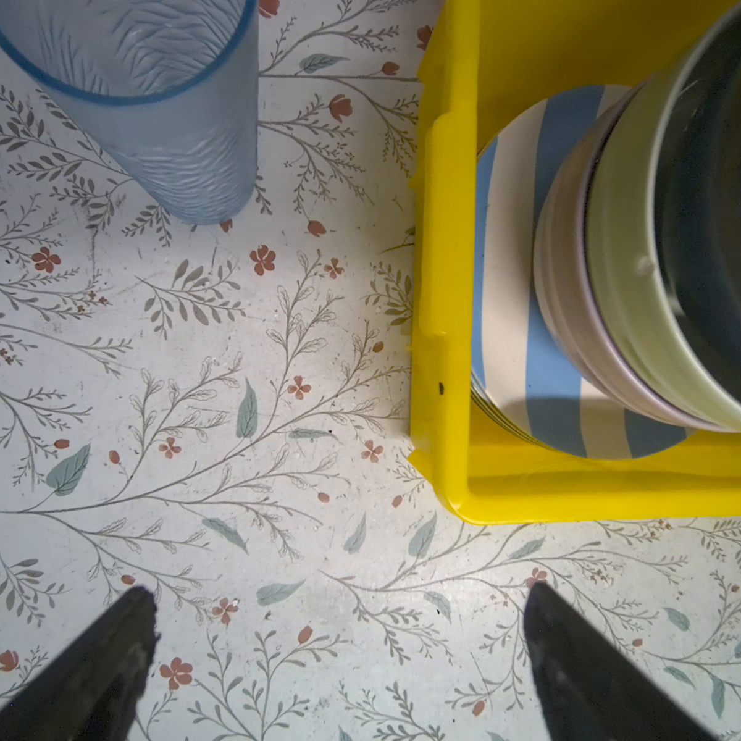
the blue-white striped plate at 513,320 horizontal offset from tool tip: right 10.5 centimetres
the blue tumbler at 159,97 horizontal offset from tool tip: left 5.1 centimetres
the lilac bowl at 564,289 horizontal offset from tool tip: right 10.2 centimetres
the pale green bowl at 629,255 horizontal offset from tool tip: right 10.4 centimetres
the yellow plastic bin at 443,320 horizontal offset from tool tip: right 4.8 centimetres
the pale green bowl at 629,255 forward distance from tips along the approach axis: 8.4 centimetres
wrist cam up-down from the gripper axis to the yellow plastic bin at 443,320: up 2.5 centimetres
forward gap from the fingertips along the approach axis to the yellow plastic bin at 443,320: 10.8 centimetres
